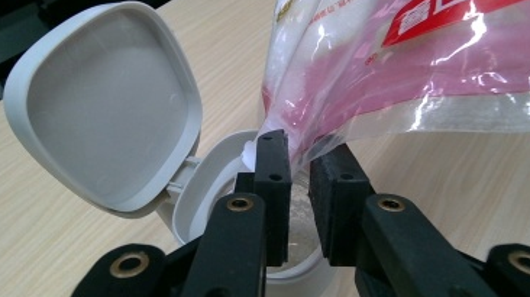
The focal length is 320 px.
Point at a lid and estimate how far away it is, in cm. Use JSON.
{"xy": [103, 103], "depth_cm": 12.1}
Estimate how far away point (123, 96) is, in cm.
13.0
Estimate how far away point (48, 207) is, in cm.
28.9
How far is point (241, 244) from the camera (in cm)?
6.3
